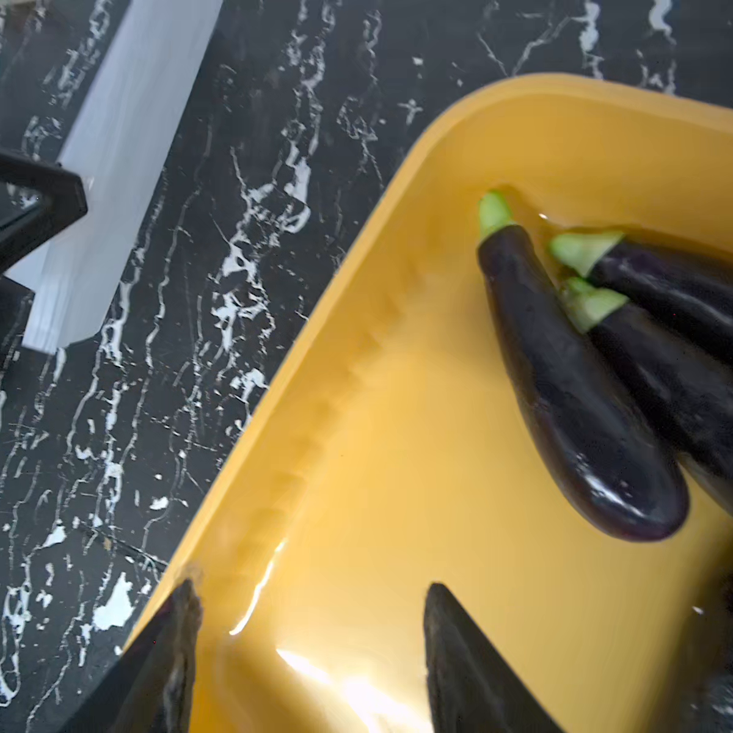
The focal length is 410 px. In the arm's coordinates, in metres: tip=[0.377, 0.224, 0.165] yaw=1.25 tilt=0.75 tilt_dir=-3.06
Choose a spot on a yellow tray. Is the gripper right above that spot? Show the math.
Yellow tray: at (383, 487)
Spot straight below the gripper: (402, 527)
Error right in the picture ~ -0.010 m
Error up in the picture ~ 0.020 m
Picture right, in the arm's axes = (cos(yaw), sin(yaw)) = (cos(1.25), sin(1.25)) = (0.315, 0.949)
Picture up, in the arm's axes = (-sin(yaw), cos(yaw)) = (-0.949, 0.315)
Move = error right * picture right + error up * picture up = -0.010 * (0.315, 0.949) + 0.020 * (-0.949, 0.315) = (-0.022, -0.003) m
Target = tip + move = (0.377, 0.224) + (-0.022, -0.003) = (0.355, 0.221) m
Distance to move = sqrt((-0.022)**2 + (-0.003)**2) = 0.022 m
Lined up (within 0.02 m)? 0.022 >= 0.02, so no
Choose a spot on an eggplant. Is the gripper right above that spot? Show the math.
Eggplant: at (611, 466)
Spot straight below the gripper: (402, 527)
Error right in the picture ~ 0.087 m
Error up in the picture ~ 0.031 m
Picture right, in the arm's axes = (cos(yaw), sin(yaw)) = (cos(1.25), sin(1.25)) = (0.315, 0.949)
Picture up, in the arm's axes = (-sin(yaw), cos(yaw)) = (-0.949, 0.315)
Move = error right * picture right + error up * picture up = 0.087 * (0.315, 0.949) + 0.031 * (-0.949, 0.315) = (-0.002, 0.092) m
Target = tip + move = (0.377, 0.224) + (-0.002, 0.092) = (0.375, 0.316) m
Distance to move = sqrt((-0.002)**2 + 0.092**2) = 0.092 m
Lined up (within 0.02 m)? 0.092 >= 0.02, so no
